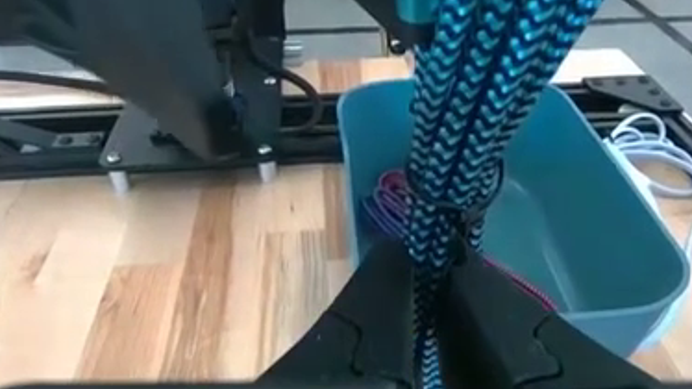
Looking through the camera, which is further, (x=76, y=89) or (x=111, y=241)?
(x=76, y=89)

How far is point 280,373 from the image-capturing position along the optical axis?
62mm

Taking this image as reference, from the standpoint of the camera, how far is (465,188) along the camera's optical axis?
87mm

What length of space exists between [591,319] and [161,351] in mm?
215

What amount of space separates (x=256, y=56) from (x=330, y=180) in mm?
129

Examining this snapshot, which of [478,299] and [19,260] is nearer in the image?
[478,299]

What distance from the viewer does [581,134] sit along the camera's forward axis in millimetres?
340

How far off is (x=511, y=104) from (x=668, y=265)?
0.220 m

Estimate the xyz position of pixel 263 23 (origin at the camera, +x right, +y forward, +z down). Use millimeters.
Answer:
(-70, 507, -146)

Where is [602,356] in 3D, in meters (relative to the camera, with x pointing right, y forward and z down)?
(0.028, 0.065, 0.017)

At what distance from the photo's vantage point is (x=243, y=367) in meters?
0.315

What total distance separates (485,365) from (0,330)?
343mm

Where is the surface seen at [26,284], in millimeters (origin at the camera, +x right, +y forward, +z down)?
(-189, 366, 53)

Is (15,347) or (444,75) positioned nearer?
(444,75)

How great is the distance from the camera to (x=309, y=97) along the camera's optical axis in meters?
0.483

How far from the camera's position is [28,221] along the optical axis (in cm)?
41.4

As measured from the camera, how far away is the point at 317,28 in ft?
9.406

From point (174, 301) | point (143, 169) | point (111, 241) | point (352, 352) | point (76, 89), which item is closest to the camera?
point (352, 352)

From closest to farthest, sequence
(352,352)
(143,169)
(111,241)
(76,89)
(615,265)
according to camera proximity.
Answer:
(352,352) → (615,265) → (111,241) → (143,169) → (76,89)

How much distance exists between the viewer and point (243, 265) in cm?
37.3

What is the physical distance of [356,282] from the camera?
87mm

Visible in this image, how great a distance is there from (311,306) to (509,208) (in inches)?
5.88

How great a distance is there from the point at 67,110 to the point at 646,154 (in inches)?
17.86
